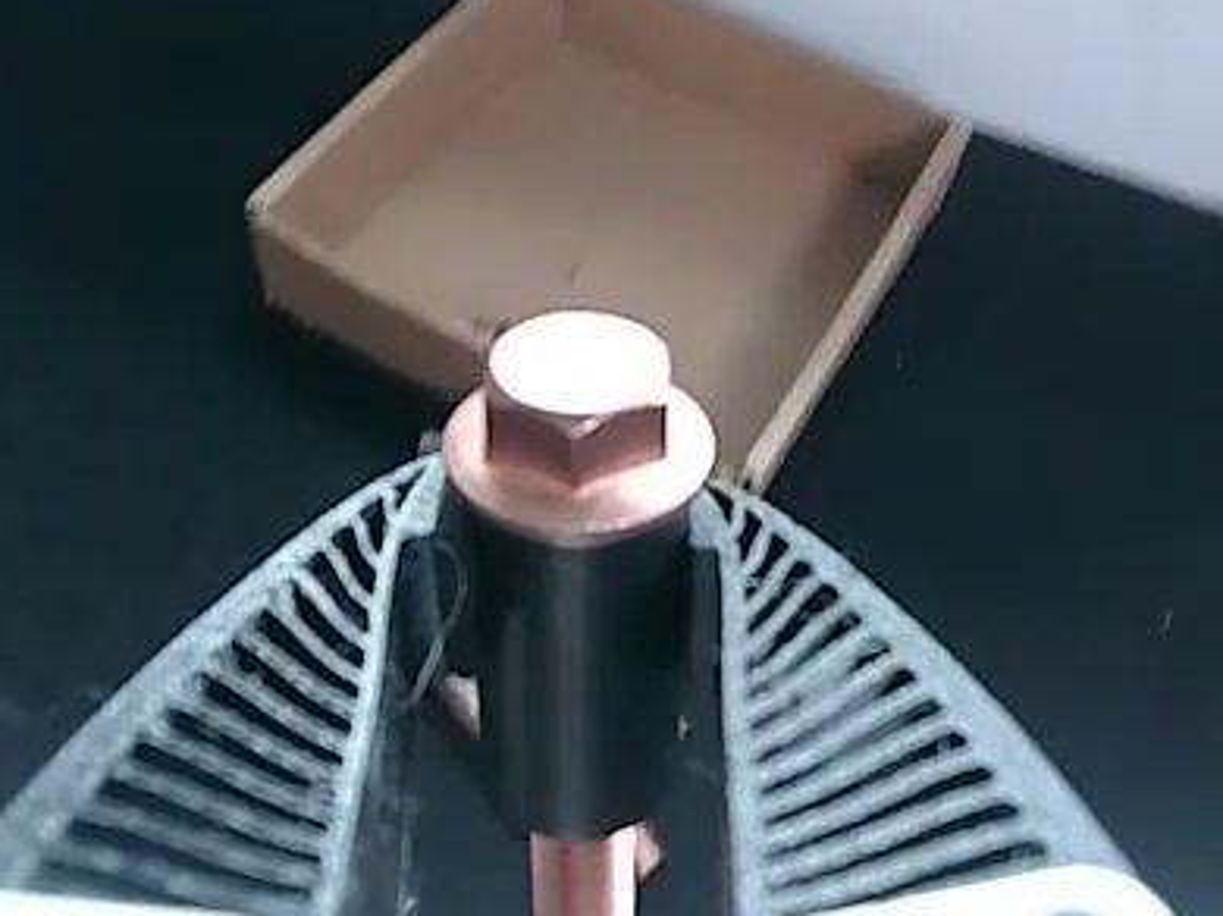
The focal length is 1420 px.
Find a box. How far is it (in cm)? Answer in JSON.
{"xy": [591, 139], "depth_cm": 47.6}
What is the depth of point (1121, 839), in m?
0.353
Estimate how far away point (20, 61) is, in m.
0.482
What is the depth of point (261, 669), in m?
0.102
